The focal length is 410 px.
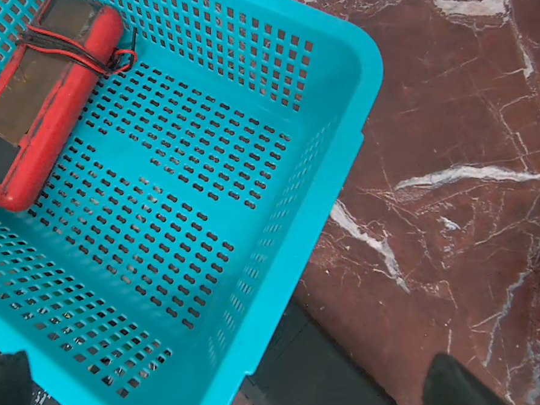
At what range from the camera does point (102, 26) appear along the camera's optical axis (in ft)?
1.098

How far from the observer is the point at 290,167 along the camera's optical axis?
350mm

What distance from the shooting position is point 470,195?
0.348 m

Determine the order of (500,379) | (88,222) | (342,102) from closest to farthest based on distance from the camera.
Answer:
(342,102) < (500,379) < (88,222)

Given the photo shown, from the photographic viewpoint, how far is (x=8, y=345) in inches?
8.85

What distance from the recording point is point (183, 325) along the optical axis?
32.7 centimetres

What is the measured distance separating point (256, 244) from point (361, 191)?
96mm

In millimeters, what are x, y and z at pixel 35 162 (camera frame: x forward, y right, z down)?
(318, -196, -31)

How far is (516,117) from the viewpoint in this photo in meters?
0.360

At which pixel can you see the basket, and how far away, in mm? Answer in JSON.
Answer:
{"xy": [342, 79], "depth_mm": 280}

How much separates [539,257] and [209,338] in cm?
25.0

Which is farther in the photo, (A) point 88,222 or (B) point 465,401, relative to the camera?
(A) point 88,222

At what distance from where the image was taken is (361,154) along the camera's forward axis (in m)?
0.356

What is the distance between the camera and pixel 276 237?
263 millimetres

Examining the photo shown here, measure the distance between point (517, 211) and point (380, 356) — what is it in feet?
0.485

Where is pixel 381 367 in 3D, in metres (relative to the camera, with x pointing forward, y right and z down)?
(0.324, 0.077, 0.107)

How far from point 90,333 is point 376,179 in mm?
242

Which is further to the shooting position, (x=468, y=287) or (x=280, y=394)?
(x=468, y=287)
